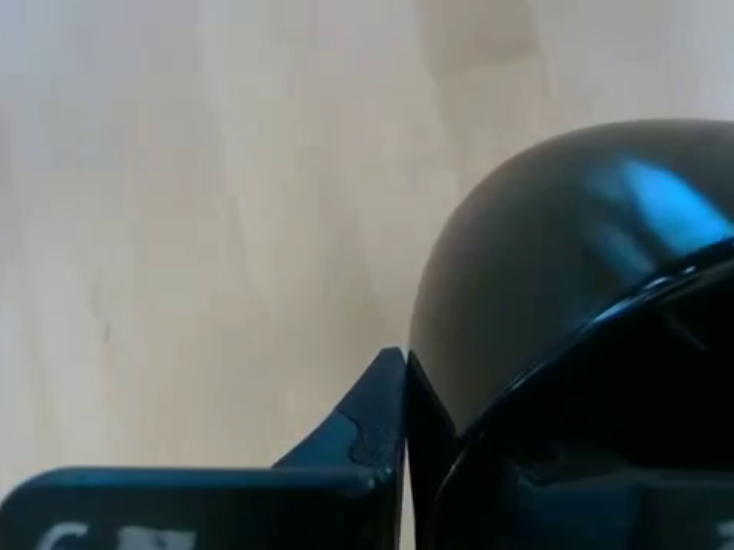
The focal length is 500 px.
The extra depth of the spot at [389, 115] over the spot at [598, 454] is 0.153 metres.
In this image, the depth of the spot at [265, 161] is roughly 0.215 metres.
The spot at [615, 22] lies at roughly 0.215 metres from the camera.
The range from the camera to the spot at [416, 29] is 0.216 metres.
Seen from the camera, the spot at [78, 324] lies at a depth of 0.213 metres.
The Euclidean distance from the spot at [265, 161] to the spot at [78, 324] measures 0.107 metres.
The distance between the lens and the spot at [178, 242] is 0.214 metres.
